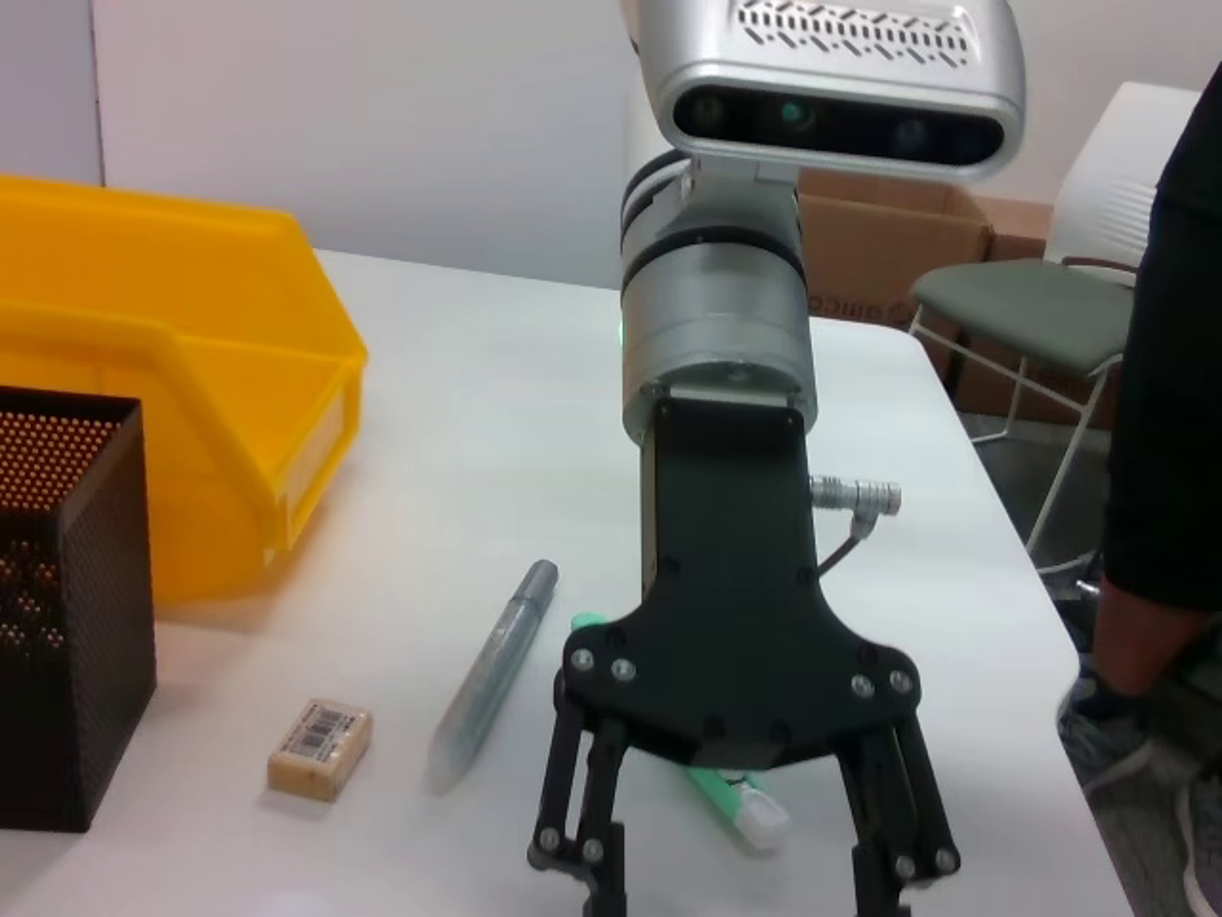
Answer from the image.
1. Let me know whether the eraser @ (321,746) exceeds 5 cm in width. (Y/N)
N
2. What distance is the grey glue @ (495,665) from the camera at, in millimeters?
I'd say 421 mm.
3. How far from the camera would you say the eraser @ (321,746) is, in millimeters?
That's 373 mm.
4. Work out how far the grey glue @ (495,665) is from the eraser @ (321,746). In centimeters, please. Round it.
About 7 cm.
